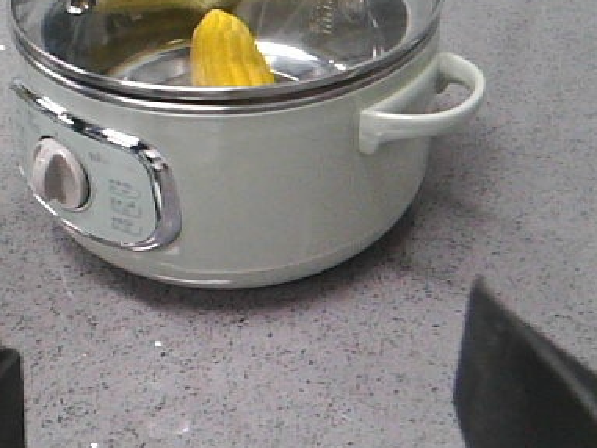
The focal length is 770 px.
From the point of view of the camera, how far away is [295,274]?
0.413 m

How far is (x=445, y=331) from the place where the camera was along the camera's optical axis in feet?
1.393

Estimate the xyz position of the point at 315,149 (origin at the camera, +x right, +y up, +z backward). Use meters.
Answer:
(0.008, 0.035, -0.361)

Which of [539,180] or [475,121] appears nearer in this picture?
[539,180]

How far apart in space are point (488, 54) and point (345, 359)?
0.335 m

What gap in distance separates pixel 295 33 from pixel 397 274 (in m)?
0.183

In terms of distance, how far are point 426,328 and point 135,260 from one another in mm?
158

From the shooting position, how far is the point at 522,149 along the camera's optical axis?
0.546 m

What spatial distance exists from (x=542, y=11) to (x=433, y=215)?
0.297 m

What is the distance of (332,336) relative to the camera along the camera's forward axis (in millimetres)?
420

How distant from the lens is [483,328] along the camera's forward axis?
11.0 centimetres

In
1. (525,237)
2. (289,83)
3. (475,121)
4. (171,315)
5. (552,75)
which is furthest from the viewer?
(552,75)

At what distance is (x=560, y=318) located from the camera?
1.429ft

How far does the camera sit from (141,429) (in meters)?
0.374

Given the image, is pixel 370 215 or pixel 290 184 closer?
pixel 290 184

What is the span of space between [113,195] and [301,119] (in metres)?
0.098

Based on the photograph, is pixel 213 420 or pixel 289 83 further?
pixel 213 420

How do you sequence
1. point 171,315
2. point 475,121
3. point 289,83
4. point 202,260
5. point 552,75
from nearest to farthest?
1. point 289,83
2. point 202,260
3. point 171,315
4. point 475,121
5. point 552,75

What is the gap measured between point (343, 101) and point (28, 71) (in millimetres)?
159

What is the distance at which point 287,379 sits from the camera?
39.8cm

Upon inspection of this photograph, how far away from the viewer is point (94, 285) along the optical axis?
17.24 inches

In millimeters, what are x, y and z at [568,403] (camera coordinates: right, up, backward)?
(29, -19, -90)

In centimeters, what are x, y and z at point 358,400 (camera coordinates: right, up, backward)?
(2.8, -8.5, -39.1)
